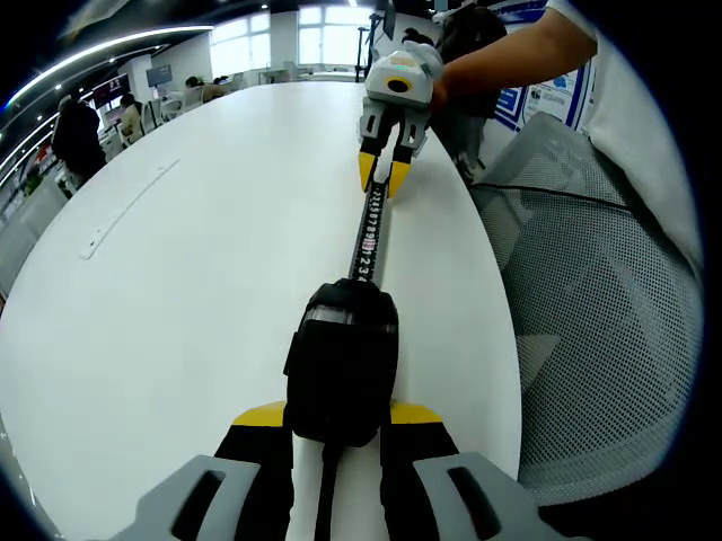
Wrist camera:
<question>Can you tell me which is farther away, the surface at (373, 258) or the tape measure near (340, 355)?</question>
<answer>surface at (373, 258)</answer>
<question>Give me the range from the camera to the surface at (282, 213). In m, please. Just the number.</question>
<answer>0.265</answer>
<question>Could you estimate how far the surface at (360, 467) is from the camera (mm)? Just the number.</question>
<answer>127</answer>
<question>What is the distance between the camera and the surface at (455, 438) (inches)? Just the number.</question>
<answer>5.4</answer>
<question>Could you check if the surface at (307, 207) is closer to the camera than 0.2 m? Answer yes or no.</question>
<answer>no</answer>
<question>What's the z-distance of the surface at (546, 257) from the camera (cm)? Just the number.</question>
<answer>20.3</answer>
